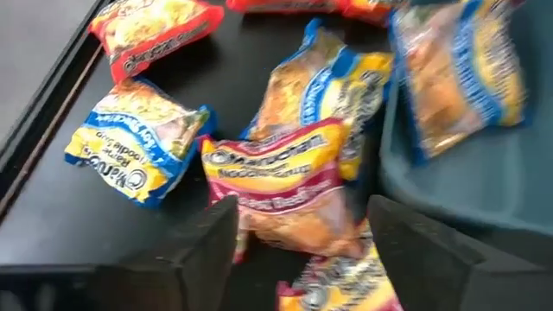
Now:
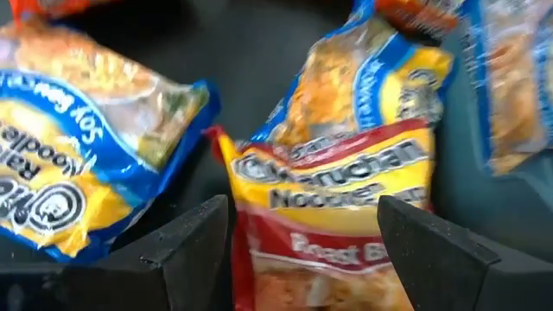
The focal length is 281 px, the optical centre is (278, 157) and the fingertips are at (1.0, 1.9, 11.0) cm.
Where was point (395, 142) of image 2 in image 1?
[309, 136]
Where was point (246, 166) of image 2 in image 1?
[212, 156]
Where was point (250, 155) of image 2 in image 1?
[218, 150]
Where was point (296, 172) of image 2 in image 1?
[250, 157]
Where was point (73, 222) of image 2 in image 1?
[142, 187]
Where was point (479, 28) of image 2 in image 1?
[395, 39]
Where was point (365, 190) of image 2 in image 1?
[280, 167]
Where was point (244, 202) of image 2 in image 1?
[208, 176]
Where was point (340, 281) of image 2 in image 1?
[258, 218]
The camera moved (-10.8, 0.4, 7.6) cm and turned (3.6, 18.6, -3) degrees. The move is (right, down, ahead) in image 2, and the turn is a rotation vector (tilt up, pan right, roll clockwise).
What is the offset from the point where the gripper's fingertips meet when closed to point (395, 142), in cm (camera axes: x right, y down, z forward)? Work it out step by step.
In image 1: (309, 136)
Lens distortion: small
Corrected for the turn = (309, 136) rotated by (-3.6, -18.6, 3) degrees = (217, 153)
Parallax in x = 217 − 395 = -178 px
Pixels from centre = 217 − 278 = -61 px
Depth = (focal length × move right − pixels from centre × move ahead) ÷ parallax = (281 × (-10.8) − (-61) × 7.6) ÷ (-178) = (-3034.8 − (-463.6)) ÷ (-178) = -2571.2 ÷ (-178) = 14.4 cm
Right of the camera = (x − centre x) × depth ÷ focal length = (395 − 278) × 14.4 ÷ 281 = 6.0 cm
Down from the camera = (y − centre y) × depth ÷ focal length = (142 − 157) × 14.4 ÷ 281 = -0.8 cm
From the fingertips = (right, down, depth) − fingertips = (6.0, -0.8, 14.4) − (1.0, 1.9, 11.0) = (5.0, -2.7, 3.4) cm
Between the fingers? no
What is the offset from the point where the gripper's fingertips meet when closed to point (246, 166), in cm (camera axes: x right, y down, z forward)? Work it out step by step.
In image 1: (212, 156)
Lens distortion: small
Corrected for the turn = (212, 156) rotated by (-3.6, -18.6, 3) degrees = (103, 168)
Parallax in x = 103 − 246 = -143 px
Pixels from centre = 103 − 278 = -175 px
Depth = (focal length × move right − pixels from centre × move ahead) ÷ parallax = (281 × (-10.8) − (-175) × 7.6) ÷ (-143) = (-3034.8 − (-1330)) ÷ (-143) = -1704.8 ÷ (-143) = 11.9 cm
Right of the camera = (x − centre x) × depth ÷ focal length = (246 − 278) × 11.9 ÷ 281 = -1.4 cm
Down from the camera = (y − centre y) × depth ÷ focal length = (166 − 157) × 11.9 ÷ 281 = 0.4 cm
From the fingertips = (right, down, depth) − fingertips = (-1.4, 0.4, 11.9) − (1.0, 1.9, 11.0) = (-2.4, -1.5, 0.9) cm
Between the fingers? maybe
